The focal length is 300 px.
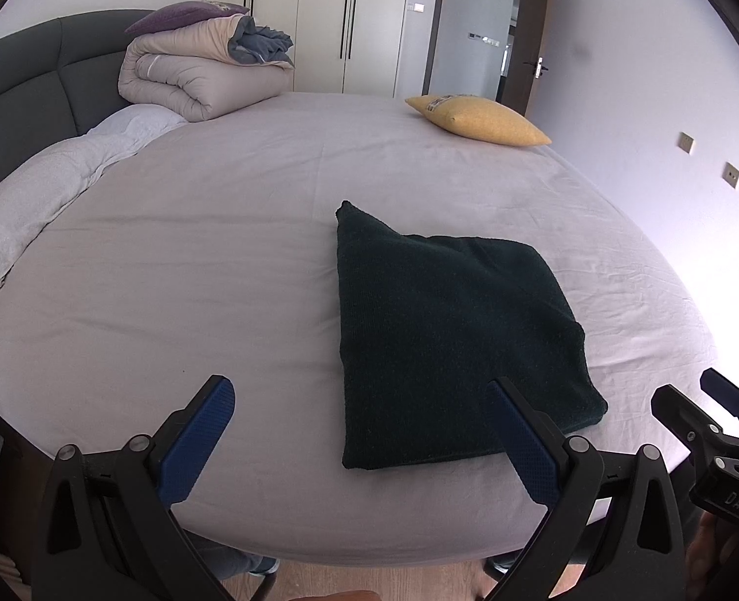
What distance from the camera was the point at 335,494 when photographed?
0.566 ft

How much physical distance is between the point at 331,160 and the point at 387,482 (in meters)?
0.587

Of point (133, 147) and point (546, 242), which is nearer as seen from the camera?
point (546, 242)

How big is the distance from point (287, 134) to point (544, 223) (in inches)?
26.38

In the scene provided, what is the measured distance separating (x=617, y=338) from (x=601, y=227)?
0.395 meters

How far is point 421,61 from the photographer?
2.395 metres

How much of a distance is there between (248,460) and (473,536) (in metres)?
0.167

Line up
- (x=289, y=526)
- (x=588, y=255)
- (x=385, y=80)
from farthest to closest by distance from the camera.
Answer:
(x=385, y=80) > (x=588, y=255) > (x=289, y=526)

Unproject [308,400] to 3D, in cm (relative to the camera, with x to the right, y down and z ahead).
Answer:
(-4.7, 7.7, 22.4)

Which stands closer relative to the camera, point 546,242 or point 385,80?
point 546,242

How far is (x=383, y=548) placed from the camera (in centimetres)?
14.6

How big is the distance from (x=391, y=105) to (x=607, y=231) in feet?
3.514

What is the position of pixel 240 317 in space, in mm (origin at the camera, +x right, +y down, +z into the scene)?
(-125, 17, 275)

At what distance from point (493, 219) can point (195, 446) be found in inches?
19.88

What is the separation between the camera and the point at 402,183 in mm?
529

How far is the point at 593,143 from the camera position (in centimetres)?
145.6

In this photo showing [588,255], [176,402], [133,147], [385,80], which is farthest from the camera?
[385,80]

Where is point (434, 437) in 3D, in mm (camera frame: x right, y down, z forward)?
(44, 92, 186)

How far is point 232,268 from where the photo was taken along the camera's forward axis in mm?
326

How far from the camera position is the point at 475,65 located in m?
2.762

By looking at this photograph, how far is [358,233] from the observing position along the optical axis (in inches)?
13.30

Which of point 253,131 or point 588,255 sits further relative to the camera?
point 253,131

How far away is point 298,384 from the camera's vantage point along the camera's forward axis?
0.232 m
